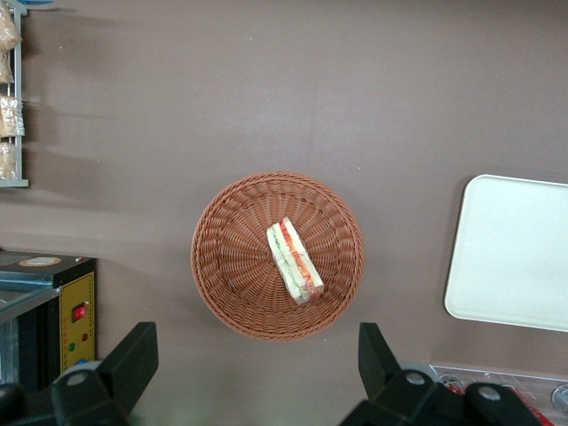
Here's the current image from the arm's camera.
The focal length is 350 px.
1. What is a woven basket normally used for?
Holding or carrying items
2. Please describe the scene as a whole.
A round brown wicker basket holding a wrapped sandwich rests near the centre of a plain grey surface. A white tray with rounded corners lies to the right, while a rack of plastic-wrapped items and a black and yellow appliance are on the left. Two black gripper fingers extend into view from the bottom edge.
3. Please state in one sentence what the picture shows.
The picture shows a wrapped sandwich lying in a round woven basket on a grey surface, with other items around the edges and black gripper parts at the bottom.
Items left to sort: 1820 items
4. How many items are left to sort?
1820 items
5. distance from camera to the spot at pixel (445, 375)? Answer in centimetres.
64.7
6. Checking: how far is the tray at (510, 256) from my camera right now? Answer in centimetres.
61.7
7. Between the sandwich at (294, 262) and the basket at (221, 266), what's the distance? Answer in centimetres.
16.4
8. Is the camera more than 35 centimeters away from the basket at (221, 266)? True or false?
true
